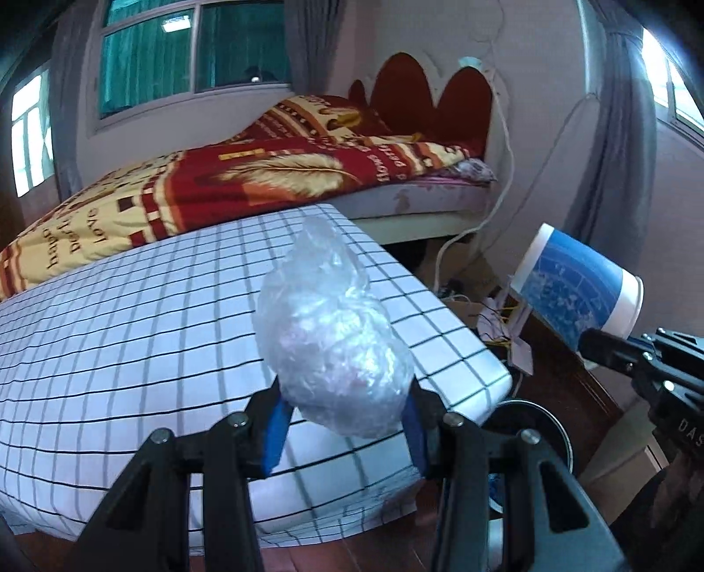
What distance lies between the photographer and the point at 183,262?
398 millimetres

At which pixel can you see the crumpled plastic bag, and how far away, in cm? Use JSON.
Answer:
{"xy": [335, 348], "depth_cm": 8.3}

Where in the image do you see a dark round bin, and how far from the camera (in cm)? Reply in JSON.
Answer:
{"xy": [537, 423], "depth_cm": 39.7}

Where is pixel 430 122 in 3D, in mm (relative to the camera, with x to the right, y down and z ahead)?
(402, -829, 1011)

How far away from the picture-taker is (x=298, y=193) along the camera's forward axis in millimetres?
581

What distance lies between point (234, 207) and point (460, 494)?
609 millimetres

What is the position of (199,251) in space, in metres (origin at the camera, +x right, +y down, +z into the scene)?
(-0.262, -0.087, 0.427)

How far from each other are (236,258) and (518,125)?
1038 mm

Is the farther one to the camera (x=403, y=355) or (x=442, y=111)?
(x=442, y=111)

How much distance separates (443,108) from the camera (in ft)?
3.007

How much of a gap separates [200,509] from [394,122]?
162.6 cm

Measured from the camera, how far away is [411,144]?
2.410 feet

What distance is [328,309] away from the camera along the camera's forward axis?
87 mm

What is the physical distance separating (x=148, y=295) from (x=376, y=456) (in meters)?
0.375

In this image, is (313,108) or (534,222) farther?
(313,108)

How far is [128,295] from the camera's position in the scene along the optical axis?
0.326 metres

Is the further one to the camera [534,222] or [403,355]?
[534,222]

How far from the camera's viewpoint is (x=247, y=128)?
144.9 centimetres

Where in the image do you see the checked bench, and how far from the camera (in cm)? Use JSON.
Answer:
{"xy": [132, 335], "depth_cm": 26.2}

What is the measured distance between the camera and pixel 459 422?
0.072 metres
